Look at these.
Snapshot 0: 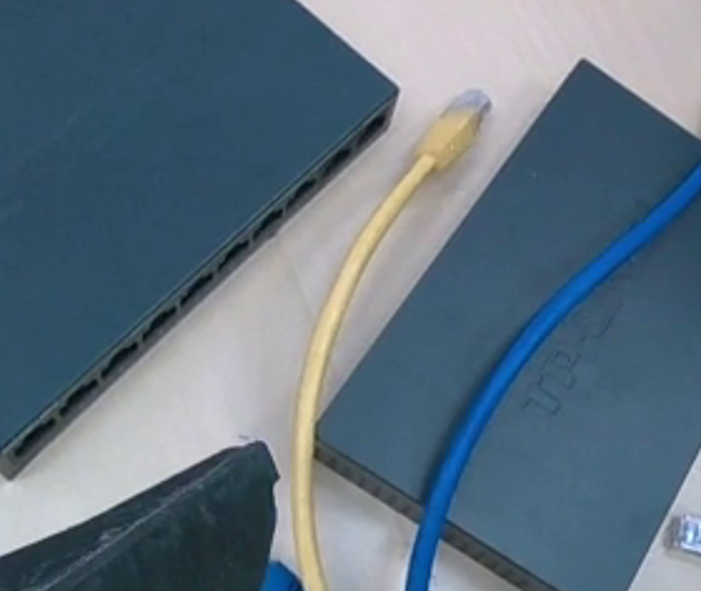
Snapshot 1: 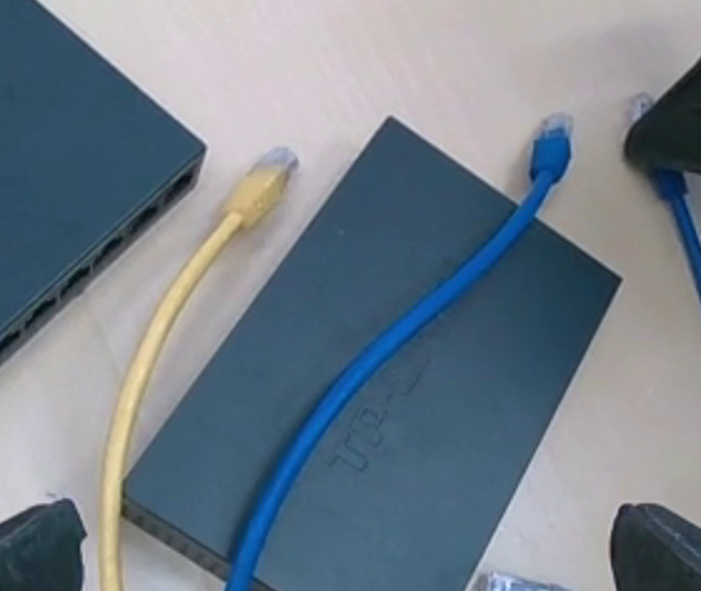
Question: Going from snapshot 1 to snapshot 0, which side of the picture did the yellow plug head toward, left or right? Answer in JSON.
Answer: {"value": "right"}

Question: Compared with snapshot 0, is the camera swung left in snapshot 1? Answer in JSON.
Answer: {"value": "no"}

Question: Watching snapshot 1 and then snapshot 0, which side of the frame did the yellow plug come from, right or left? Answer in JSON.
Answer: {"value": "left"}

